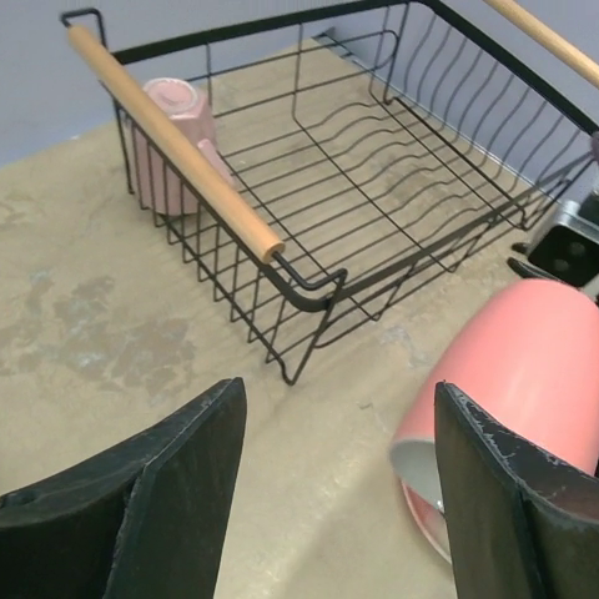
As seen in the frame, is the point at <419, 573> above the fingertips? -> No
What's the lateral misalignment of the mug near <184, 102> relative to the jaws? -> Left 15.4 centimetres
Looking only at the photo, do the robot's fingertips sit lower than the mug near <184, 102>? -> Yes
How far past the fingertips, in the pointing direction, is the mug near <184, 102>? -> 36.8 centimetres
